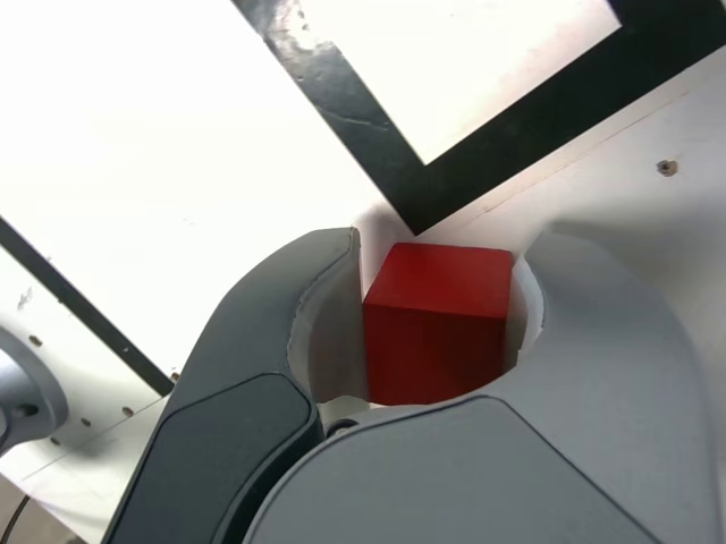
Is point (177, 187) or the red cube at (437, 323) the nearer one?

red cube at (437, 323)

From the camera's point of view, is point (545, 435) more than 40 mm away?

yes

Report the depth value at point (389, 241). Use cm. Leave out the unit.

16.1

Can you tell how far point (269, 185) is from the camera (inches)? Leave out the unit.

6.5

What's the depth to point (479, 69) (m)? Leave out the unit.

0.125

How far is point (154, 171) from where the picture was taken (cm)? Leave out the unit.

17.8

